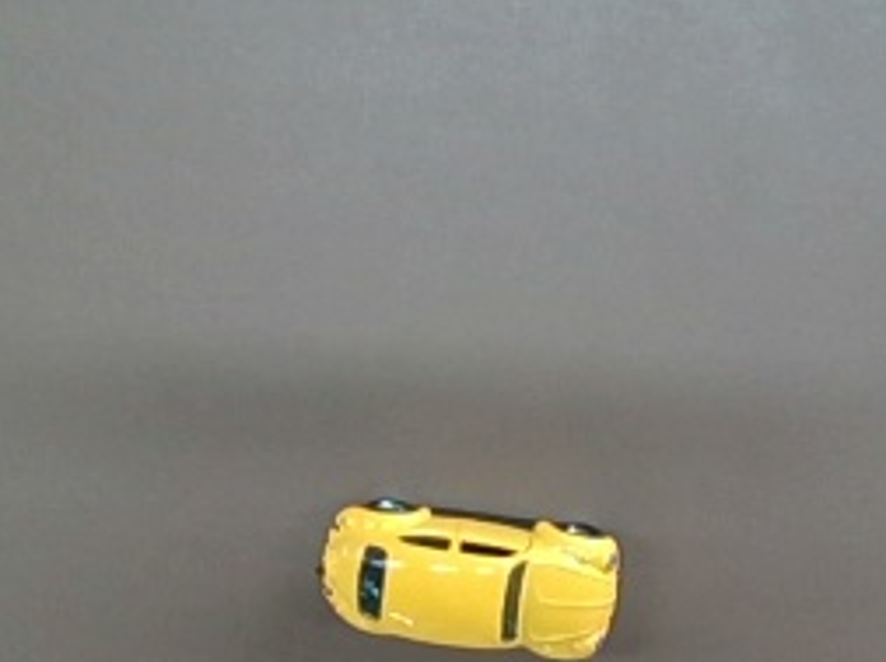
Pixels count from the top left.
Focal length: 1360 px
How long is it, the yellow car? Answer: 10.3 cm
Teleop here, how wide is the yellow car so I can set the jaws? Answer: 4.8 cm
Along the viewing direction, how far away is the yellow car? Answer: 46.6 cm
